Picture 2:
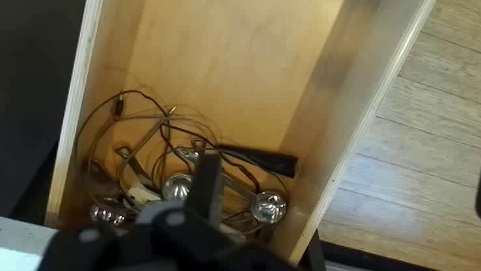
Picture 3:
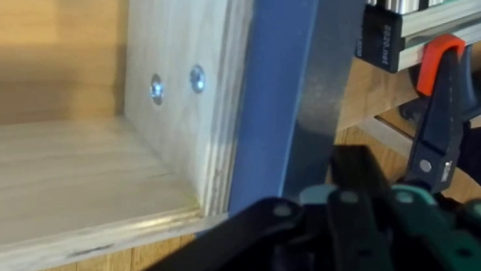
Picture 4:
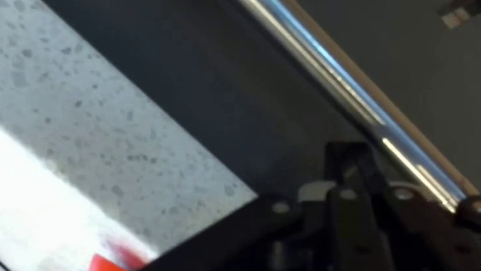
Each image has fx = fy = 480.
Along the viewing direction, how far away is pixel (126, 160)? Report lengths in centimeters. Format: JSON {"answer_cm": 14}
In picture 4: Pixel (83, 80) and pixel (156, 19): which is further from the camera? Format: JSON {"answer": "pixel (156, 19)"}
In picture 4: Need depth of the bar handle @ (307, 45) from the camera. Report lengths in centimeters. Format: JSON {"answer_cm": 13}
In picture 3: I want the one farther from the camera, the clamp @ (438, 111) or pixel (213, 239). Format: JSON {"answer": "clamp @ (438, 111)"}
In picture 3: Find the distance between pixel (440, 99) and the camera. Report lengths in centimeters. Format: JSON {"answer_cm": 31}
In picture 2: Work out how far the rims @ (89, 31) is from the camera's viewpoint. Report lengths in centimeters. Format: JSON {"answer_cm": 38}
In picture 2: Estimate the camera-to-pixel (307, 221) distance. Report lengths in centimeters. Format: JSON {"answer_cm": 50}
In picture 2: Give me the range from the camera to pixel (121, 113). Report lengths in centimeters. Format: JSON {"answer_cm": 52}
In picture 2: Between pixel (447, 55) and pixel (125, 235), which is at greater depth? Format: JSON {"answer": "pixel (447, 55)"}
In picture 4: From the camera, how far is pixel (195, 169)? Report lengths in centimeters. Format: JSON {"answer_cm": 15}
